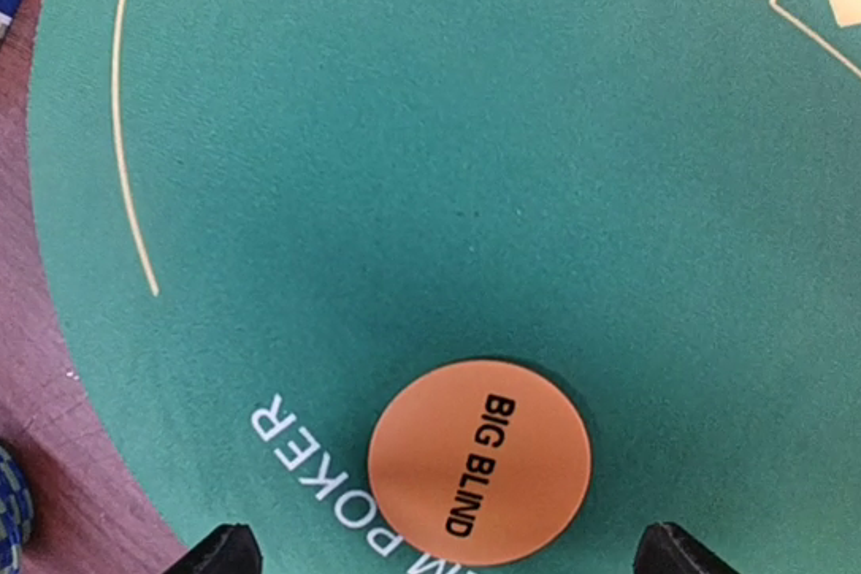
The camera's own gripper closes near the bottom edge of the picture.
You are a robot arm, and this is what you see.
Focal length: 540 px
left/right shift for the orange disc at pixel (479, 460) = right 0.3 inches
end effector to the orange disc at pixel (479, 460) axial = 0.9 inches
